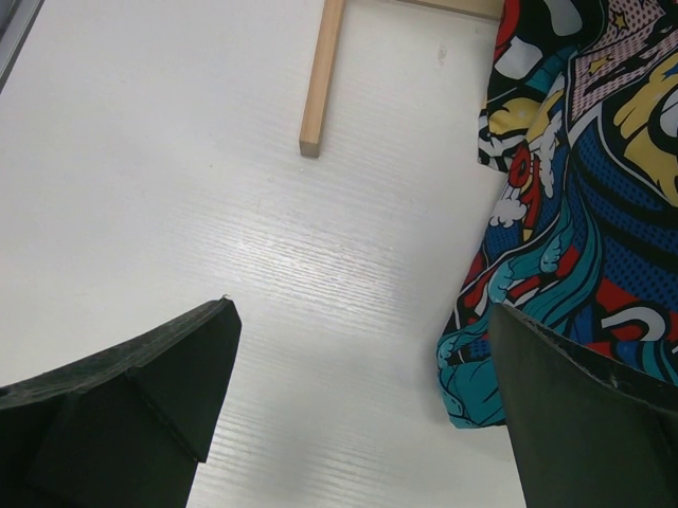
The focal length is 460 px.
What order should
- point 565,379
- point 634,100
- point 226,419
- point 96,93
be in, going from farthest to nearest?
point 96,93 > point 226,419 > point 634,100 > point 565,379

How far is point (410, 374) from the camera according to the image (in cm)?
29.5

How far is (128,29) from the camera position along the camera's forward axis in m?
0.325

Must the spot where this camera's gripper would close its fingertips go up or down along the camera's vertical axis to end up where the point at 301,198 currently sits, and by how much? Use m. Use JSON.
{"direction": "up", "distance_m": 0.055}

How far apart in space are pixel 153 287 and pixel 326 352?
11.6 cm

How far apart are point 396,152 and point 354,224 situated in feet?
0.197

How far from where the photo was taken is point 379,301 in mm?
302

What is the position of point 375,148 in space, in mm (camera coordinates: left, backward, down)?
(-26, -320, -73)

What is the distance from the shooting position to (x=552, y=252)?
219 millimetres

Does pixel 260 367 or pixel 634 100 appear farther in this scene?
pixel 260 367

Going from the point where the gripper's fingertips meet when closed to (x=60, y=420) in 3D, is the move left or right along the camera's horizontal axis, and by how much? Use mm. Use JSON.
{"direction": "left", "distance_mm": 49}

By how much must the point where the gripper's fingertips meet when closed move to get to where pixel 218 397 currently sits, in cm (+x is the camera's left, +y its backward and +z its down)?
(4.2, 1.4, 2.3)

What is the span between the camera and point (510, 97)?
302 mm

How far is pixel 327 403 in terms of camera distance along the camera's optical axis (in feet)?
0.948

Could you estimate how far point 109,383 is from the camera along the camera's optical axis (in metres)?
0.084

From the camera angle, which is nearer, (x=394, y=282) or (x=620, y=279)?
(x=620, y=279)

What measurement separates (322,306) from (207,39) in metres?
0.201

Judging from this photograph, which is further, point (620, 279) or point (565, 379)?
point (620, 279)

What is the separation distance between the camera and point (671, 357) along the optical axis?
5.50 inches

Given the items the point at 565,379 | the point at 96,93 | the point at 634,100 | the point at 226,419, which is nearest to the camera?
the point at 565,379

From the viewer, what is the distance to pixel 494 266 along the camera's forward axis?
266mm

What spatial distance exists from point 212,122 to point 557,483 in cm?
29.5

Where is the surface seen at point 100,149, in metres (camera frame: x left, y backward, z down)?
(0.154, -0.310, -0.067)

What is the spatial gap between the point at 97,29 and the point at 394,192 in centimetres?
22.9

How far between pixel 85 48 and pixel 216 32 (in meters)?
0.086

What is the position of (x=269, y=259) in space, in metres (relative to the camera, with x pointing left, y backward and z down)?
(0.044, -0.303, 0.004)

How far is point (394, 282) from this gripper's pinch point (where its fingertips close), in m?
0.158
